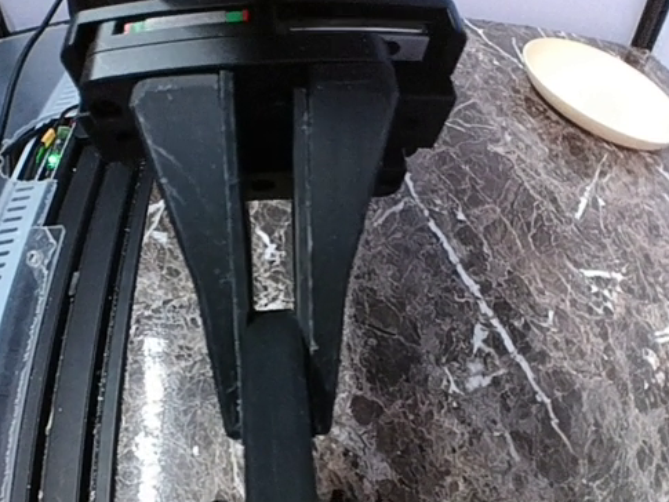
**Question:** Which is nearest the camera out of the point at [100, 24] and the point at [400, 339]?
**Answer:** point at [100, 24]

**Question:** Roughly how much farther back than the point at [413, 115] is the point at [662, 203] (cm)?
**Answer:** 23.5

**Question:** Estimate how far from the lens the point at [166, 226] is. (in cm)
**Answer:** 30.0

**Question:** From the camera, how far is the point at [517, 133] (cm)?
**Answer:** 40.4

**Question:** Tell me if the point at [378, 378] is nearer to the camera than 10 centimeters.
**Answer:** No.

